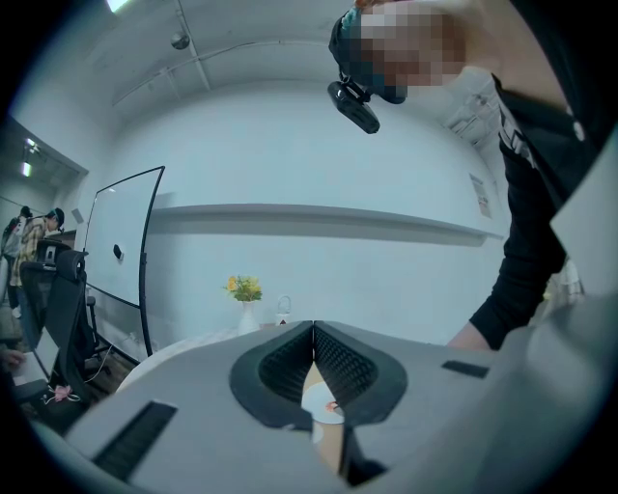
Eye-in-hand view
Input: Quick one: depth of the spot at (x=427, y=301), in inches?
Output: 37.5in
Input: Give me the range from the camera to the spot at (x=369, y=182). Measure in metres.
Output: 0.888m
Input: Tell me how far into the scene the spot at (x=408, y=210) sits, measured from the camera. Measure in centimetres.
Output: 88.1cm
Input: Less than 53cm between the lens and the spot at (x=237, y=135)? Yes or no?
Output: no
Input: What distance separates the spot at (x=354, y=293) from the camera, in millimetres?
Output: 921mm
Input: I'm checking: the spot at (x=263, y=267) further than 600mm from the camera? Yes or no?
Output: yes
